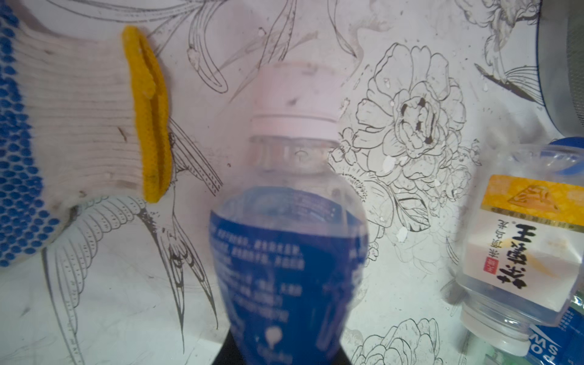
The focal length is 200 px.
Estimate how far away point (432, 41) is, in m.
0.16
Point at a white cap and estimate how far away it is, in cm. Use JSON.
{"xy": [509, 340], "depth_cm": 15.5}
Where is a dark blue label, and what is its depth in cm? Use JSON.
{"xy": [274, 278], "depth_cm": 6.6}
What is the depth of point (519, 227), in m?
0.15
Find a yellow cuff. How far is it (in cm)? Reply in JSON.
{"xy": [148, 86], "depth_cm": 9.3}
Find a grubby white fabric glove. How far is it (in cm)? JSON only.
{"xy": [86, 146], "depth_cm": 9.3}
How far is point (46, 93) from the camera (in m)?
0.09
